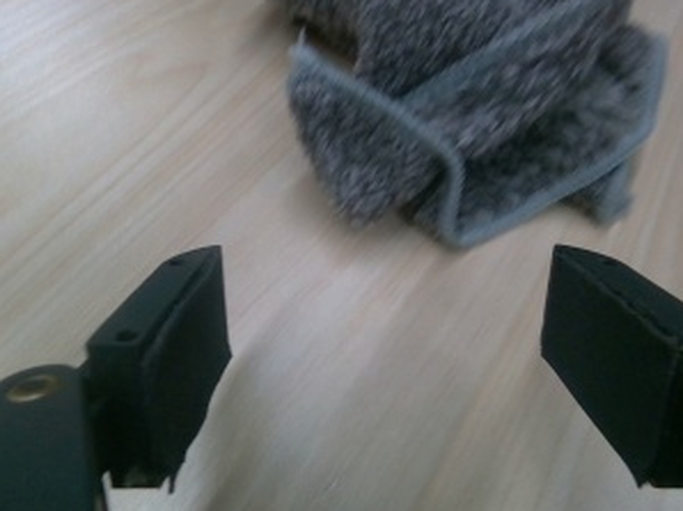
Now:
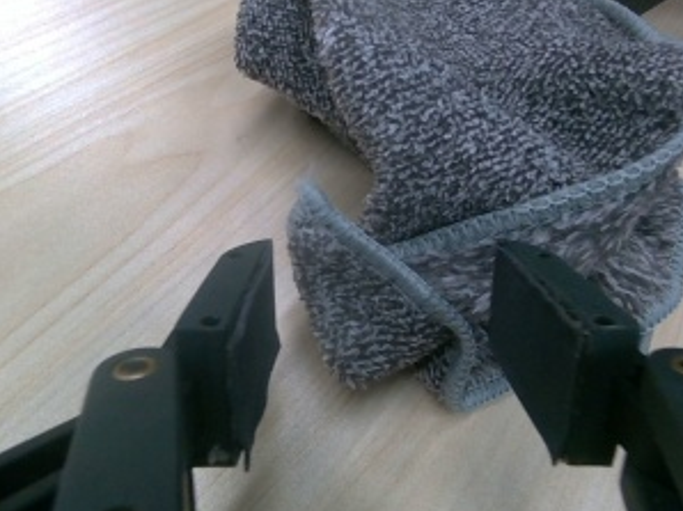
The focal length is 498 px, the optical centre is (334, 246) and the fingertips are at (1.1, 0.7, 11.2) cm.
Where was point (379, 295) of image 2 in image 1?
[374, 136]
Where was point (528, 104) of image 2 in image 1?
out of view
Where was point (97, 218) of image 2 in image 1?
[117, 123]
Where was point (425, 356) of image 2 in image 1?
[419, 192]
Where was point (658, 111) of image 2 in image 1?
out of view
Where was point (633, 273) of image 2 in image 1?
[602, 108]
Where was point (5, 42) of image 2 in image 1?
out of view
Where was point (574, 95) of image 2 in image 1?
out of view
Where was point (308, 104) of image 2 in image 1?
[297, 1]
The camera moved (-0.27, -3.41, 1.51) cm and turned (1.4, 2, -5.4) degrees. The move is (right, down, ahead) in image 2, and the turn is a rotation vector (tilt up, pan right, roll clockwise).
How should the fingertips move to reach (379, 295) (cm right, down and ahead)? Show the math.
Same point in image 1: (374, 136)
Lens distortion: small
With the camera's turn undone = (374, 136) rotated by (-1.4, -2, 5.4) degrees = (366, 152)
Disparity in y = 152 - 295 = -143 px
Pixels from centre = 152 - 246 = -94 px
Depth = (focal length * move down - pixels from centre * move ahead) / disparity = (498 * (-3.41) - (-94) * 1.51) / (-143) = (-1698.18 - (-141.94)) / (-143) = -1556.24 / (-143) = 10.9 cm
Right of the camera = (x - centre x) * depth / focal length = (379 - 334) * 10.9 / 498 = 1.0 cm
Down from the camera = (y - centre y) * depth / focal length = (295 - 246) * 10.9 / 498 = 1.1 cm
Offset = (right, down, depth) - fingertips = (1.0, 1.1, 10.9) - (1.1, 0.7, 11.2) = (-0.1, 0.4, -0.3) cm
Between the fingers? yes
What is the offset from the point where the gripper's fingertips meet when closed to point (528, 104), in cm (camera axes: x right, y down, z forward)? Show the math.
Same point in image 1: out of view, so can't triangulate
Depth by eye: about 12.9 cm
Right of the camera = (x - centre x) * depth / focal length = (528 - 334) * 12.9 / 498 = 5.0 cm
Down from the camera = (y - centre y) * depth / focal length = (104 - 246) * 12.9 / 498 = -3.7 cm
Offset = (right, down, depth) - fingertips = (5.0, -3.7, 12.9) - (1.1, 0.7, 11.2) = (3.9, -4.4, 1.7) cm
Between the fingers? no
